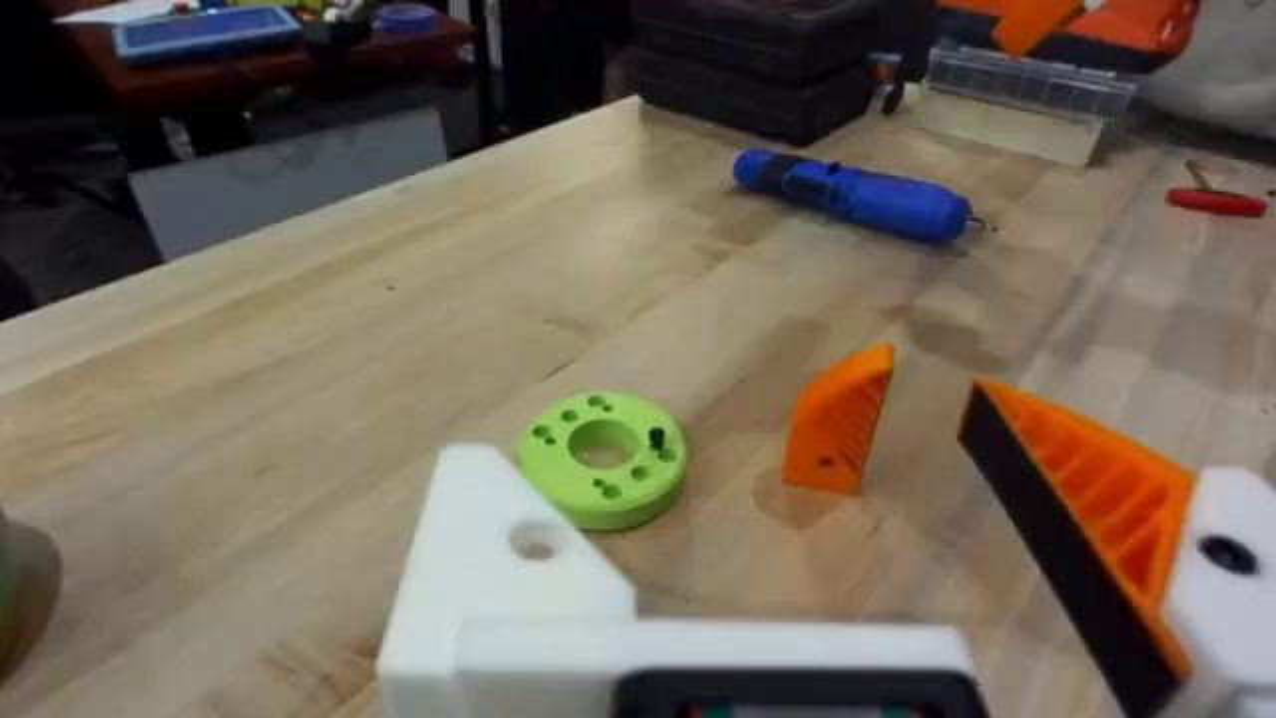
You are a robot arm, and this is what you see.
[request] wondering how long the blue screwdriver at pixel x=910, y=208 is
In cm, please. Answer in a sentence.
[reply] The longest side of the blue screwdriver at pixel x=910, y=208 is approximately 20.6 cm.
